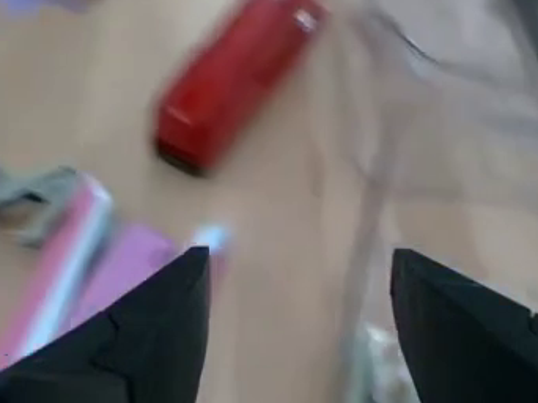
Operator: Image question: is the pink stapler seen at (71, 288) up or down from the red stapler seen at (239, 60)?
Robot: Down.
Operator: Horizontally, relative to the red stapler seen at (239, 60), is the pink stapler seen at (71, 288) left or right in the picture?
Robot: Left.
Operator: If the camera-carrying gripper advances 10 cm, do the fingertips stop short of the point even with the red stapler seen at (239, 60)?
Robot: Yes.
